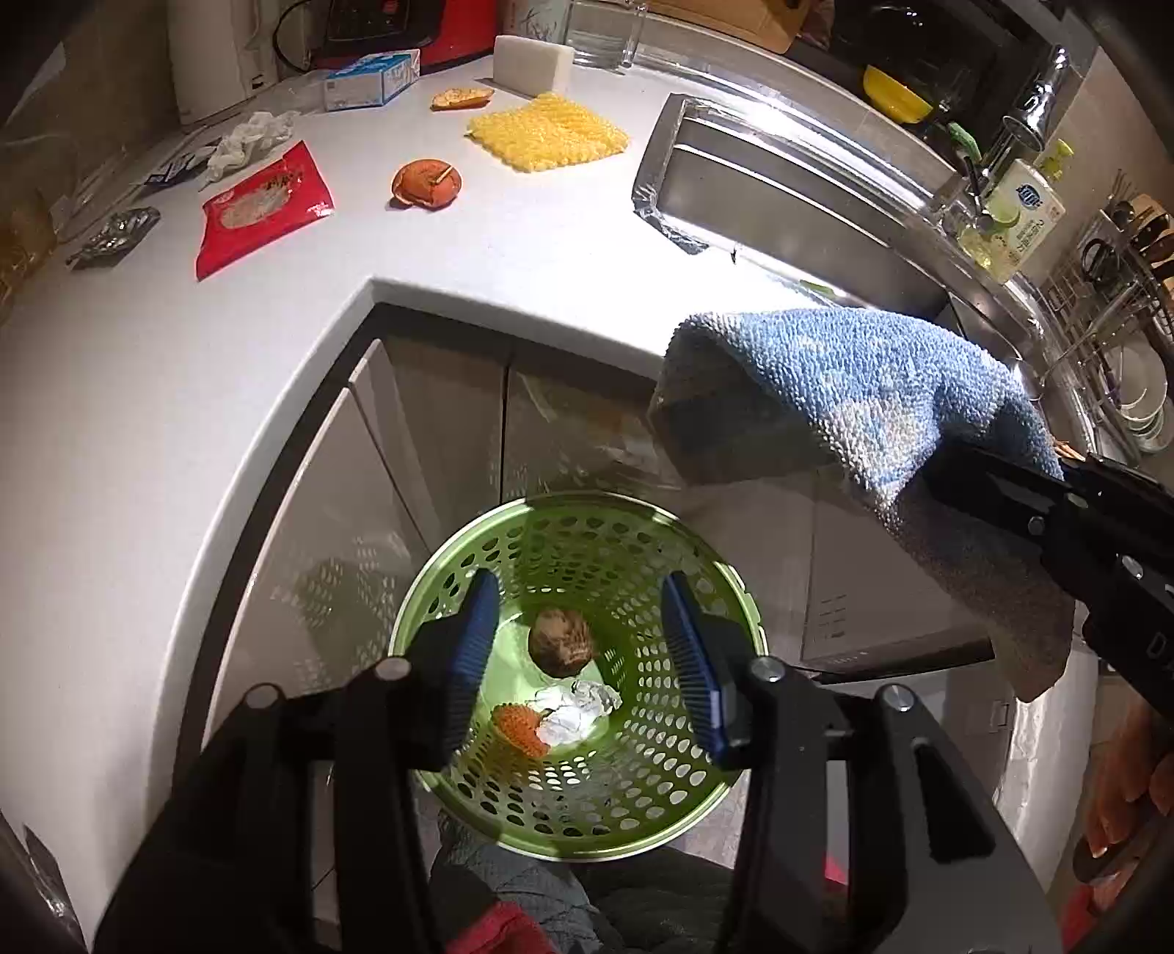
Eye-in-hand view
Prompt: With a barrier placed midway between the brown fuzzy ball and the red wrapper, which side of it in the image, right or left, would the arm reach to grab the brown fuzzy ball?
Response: right

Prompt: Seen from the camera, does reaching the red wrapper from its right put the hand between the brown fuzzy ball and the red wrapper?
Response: yes

